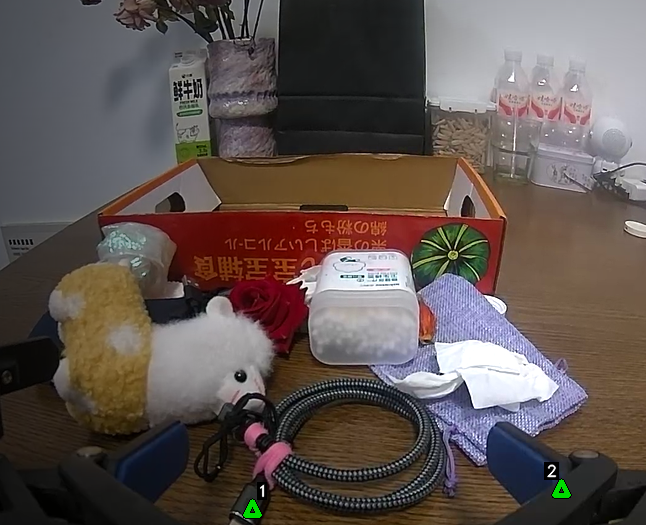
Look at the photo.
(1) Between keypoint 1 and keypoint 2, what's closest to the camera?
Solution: keypoint 2
